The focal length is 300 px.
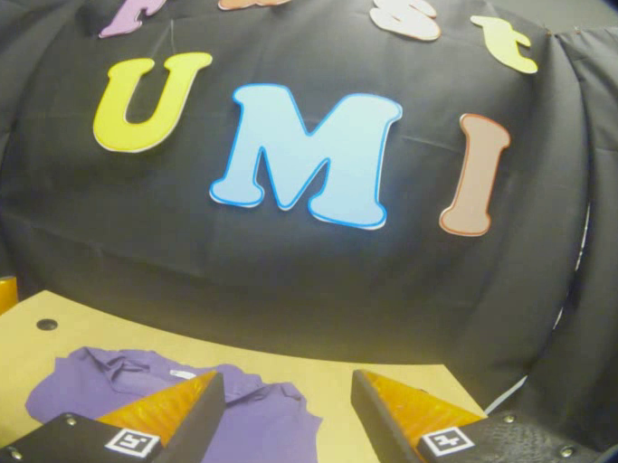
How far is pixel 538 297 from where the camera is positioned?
551 millimetres

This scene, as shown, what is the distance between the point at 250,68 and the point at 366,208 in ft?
1.420

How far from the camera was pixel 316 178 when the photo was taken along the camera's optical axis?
0.542 meters

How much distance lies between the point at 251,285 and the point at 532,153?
2.580ft

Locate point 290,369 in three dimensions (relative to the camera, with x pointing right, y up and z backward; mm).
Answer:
(-34, -323, -539)

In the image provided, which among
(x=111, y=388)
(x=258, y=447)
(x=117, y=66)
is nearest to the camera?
(x=258, y=447)

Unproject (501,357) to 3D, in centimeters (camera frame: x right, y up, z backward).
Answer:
(50.7, -36.0, -56.4)

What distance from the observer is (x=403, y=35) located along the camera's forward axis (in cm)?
53.4

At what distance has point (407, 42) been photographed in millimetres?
535

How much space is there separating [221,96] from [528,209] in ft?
2.569

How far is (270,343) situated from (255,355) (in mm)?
47

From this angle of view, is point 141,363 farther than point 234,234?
No

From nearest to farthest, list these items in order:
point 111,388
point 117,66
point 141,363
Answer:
point 111,388
point 141,363
point 117,66

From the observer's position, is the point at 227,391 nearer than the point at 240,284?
Yes

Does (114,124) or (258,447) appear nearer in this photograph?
(258,447)

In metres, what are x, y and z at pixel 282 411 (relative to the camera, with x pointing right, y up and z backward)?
(-0.039, -0.334, -0.392)

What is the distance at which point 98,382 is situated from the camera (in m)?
0.329

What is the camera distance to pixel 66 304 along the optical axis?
527 millimetres

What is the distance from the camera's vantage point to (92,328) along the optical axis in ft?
1.581

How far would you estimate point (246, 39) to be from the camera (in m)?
0.537

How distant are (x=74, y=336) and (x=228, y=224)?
0.448 m

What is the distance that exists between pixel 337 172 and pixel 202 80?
389 millimetres

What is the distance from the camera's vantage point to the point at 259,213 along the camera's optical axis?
554 mm
